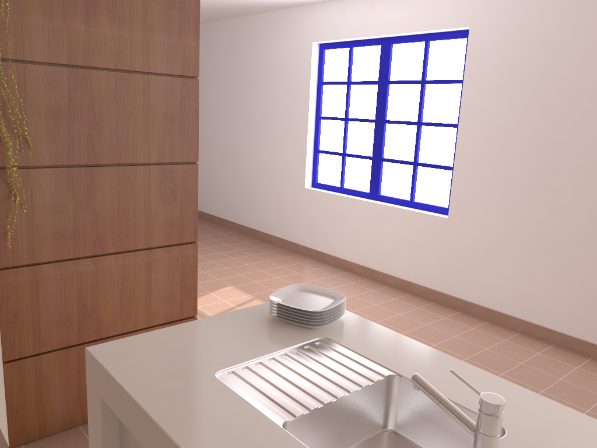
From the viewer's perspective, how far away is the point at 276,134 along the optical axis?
561cm

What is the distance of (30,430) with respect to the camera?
2.25 meters

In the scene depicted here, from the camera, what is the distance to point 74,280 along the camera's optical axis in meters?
2.25

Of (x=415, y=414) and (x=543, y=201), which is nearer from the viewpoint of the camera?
(x=415, y=414)

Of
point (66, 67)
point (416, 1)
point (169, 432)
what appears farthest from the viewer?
point (416, 1)

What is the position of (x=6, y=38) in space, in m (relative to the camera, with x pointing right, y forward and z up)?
(-1.08, 1.91, 0.68)

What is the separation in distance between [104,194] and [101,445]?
1.16 meters

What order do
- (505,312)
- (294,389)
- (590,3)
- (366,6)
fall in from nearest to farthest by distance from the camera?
1. (294,389)
2. (590,3)
3. (505,312)
4. (366,6)

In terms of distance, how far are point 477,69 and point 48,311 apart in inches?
127

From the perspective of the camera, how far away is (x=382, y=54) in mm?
4542

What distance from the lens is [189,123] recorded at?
2.46 metres

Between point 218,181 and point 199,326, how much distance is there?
510 centimetres

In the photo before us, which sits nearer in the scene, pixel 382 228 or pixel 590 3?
pixel 590 3

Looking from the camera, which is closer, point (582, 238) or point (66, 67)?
point (66, 67)

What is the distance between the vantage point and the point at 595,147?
3231 millimetres

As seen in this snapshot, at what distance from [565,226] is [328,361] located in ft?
8.62

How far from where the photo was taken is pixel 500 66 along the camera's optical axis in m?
3.64

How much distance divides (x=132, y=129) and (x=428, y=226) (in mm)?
2688

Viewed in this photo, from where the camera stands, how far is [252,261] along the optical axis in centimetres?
513

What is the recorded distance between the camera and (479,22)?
147 inches

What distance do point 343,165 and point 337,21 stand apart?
4.35 ft

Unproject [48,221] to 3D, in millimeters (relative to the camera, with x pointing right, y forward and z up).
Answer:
(-1030, 2131, 8)

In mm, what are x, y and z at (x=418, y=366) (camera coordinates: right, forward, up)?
(332, 1424, -391)
